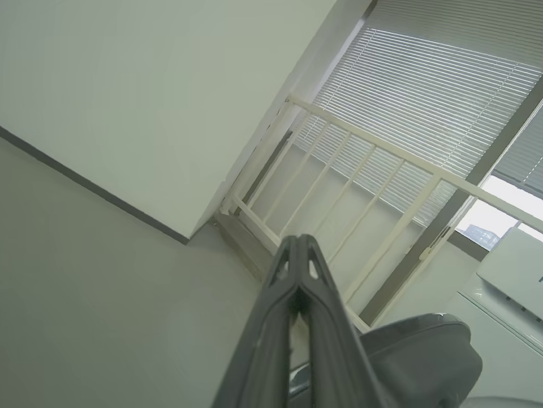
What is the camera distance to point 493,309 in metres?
0.379

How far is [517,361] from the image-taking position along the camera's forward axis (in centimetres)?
34.2

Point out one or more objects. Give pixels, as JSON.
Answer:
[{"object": "white railing", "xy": [356, 172]}]

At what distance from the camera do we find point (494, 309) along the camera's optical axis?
1.244 feet

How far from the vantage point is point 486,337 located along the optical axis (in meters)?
0.375

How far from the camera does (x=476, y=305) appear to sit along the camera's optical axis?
396 millimetres

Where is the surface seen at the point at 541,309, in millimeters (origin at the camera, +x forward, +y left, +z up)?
(344, -390, -151)

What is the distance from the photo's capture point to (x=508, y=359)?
35.0cm

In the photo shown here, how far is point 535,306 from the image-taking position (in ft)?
1.143

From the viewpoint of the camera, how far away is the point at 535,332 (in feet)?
1.119
